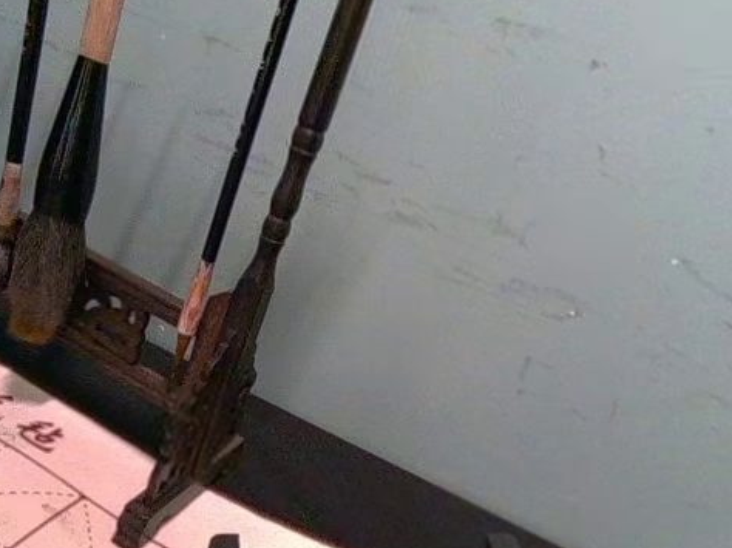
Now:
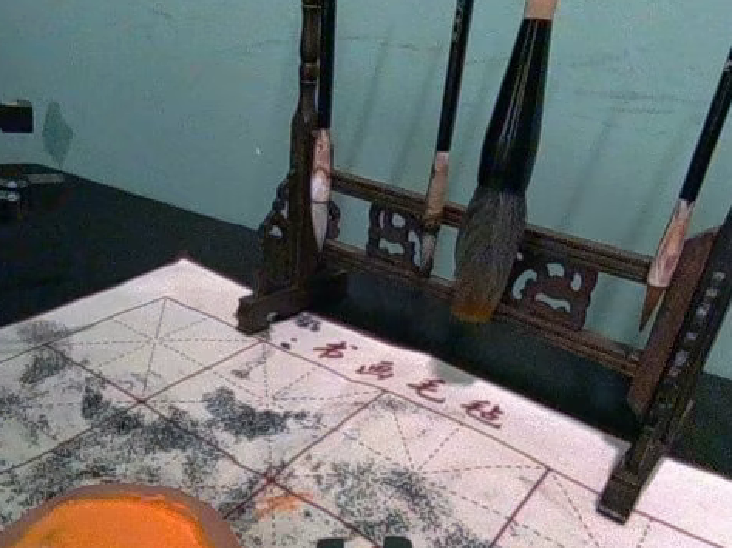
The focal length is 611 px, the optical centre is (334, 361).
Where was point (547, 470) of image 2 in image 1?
[80, 497]
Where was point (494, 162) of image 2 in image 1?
[49, 187]
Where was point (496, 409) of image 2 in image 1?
[56, 432]
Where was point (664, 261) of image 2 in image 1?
[188, 313]
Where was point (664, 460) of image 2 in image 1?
[201, 492]
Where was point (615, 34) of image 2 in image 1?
[231, 94]
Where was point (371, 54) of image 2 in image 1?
[9, 40]
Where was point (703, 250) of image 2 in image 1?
[222, 308]
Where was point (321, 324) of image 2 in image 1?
out of view
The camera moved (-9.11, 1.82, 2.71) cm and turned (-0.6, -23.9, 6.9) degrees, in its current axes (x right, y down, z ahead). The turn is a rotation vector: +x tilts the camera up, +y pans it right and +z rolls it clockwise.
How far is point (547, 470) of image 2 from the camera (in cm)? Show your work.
In image 1: (80, 497)
Lens distortion: small
With the camera's turn undone = (80, 497) rotated by (0.6, 23.9, -6.9) degrees = (364, 493)
Parallax in x = 364 - 547 = -183 px
Pixels from centre = 364 - 334 = 30 px
Depth = (focal length * move right - pixels from centre * move ahead) / parallax = (611 * (-9.11) - 30 * 2.71) / (-183) = (-5566.21 - 81.3) / (-183) = -5647.51 / (-183) = 30.9 cm
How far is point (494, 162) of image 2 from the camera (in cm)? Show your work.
In image 1: (49, 187)
Lens distortion: small
With the camera's turn undone = (49, 187) rotated by (0.6, 23.9, -6.9) degrees = (304, 215)
Parallax in x = 304 - 494 = -190 px
Pixels from centre = 304 - 334 = -30 px
Depth = (focal length * move right - pixels from centre * move ahead) / parallax = (611 * (-9.11) - (-30) * 2.71) / (-190) = (-5566.21 - (-81.3)) / (-190) = -5484.91 / (-190) = 28.9 cm
